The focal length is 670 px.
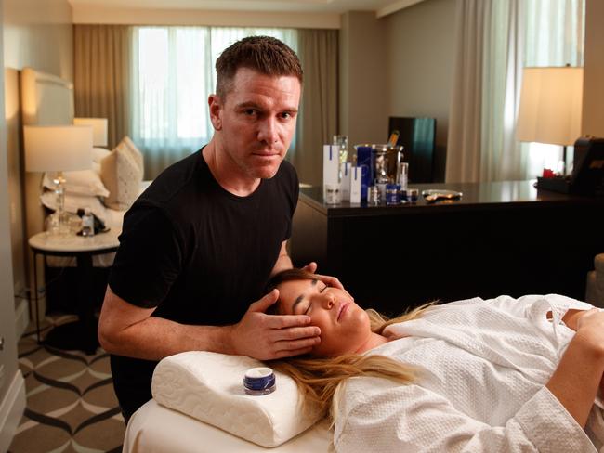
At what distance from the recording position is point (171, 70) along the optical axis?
8.11 metres

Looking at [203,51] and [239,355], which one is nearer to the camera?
[239,355]

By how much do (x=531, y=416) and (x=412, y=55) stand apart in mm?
6547

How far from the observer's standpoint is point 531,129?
13.1 feet

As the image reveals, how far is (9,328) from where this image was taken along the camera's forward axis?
9.09 ft

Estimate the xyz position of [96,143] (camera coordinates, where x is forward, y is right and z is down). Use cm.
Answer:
(678, -208, -84)

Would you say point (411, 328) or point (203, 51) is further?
point (203, 51)

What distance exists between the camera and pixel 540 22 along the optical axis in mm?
4871

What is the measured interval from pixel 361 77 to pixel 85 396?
5.78 metres

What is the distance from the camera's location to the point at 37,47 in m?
5.12

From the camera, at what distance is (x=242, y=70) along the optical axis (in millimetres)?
1493

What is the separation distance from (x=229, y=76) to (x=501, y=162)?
13.3ft

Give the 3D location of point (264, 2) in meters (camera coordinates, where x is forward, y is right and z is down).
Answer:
(7.23, -0.41, -2.42)

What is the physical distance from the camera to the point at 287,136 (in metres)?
1.53

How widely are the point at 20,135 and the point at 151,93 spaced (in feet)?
12.7

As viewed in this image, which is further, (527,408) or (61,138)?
(61,138)

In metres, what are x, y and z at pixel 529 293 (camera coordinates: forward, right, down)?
(2.91, 0.99, 0.29)

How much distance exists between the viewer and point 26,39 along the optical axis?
4.62 meters

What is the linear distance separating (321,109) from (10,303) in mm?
6103

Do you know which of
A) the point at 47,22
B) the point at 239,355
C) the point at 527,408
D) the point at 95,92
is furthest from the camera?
the point at 95,92

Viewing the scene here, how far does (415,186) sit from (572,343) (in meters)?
2.10

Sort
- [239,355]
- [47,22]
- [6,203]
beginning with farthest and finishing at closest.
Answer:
[47,22] → [6,203] → [239,355]

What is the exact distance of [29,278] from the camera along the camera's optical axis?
14.6 ft
